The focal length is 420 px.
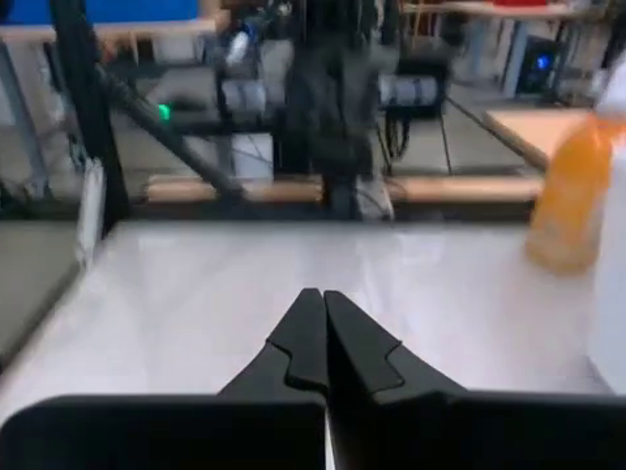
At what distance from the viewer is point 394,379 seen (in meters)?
0.064

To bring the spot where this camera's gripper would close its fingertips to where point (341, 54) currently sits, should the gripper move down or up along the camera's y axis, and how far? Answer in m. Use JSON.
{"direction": "up", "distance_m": 0.187}

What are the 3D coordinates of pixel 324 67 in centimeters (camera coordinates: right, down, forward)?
(1.0, -15.6, 39.6)

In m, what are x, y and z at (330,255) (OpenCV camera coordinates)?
(0.026, 0.032, 0.669)

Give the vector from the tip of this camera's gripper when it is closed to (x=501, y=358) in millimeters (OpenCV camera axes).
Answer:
(208, 118, 378)

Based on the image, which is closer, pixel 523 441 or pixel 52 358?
pixel 523 441

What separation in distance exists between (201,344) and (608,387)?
1.414 feet

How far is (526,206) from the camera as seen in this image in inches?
29.27

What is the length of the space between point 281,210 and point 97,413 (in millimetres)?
698

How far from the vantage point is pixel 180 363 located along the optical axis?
0.462 m

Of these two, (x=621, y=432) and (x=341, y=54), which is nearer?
(x=621, y=432)

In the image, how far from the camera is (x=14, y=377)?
43.2cm

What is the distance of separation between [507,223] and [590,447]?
2.592 feet

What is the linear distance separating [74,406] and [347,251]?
2.138 feet

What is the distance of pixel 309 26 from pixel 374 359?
0.381m

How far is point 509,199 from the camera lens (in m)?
0.744

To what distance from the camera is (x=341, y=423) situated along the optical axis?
0.259 feet

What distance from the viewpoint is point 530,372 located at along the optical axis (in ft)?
1.540

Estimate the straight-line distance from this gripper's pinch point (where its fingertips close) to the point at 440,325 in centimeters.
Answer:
46.0

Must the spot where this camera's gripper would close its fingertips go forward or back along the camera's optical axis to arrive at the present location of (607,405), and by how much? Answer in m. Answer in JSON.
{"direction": "back", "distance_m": 0.074}

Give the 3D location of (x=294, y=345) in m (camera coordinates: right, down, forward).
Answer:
(-0.003, 0.019, 0.074)

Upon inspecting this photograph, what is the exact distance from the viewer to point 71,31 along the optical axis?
20.50 inches

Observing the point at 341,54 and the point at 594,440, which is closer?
the point at 594,440

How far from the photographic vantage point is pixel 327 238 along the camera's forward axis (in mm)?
714

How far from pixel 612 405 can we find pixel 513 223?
2.606 feet
